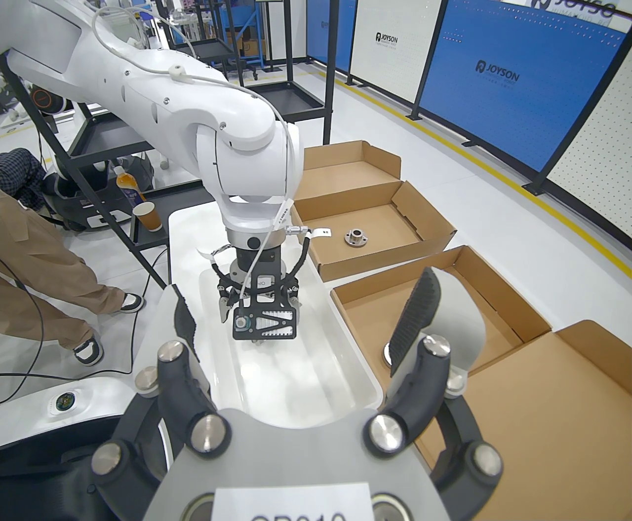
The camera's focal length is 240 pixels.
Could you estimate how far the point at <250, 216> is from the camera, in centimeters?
27.4 centimeters
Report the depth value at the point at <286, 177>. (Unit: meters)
0.247 meters
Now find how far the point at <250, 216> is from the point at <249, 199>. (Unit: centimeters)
1.9 centimeters
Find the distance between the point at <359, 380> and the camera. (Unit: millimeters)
348 millimeters
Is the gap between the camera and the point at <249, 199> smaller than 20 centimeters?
no
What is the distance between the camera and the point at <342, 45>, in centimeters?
296.2 centimeters
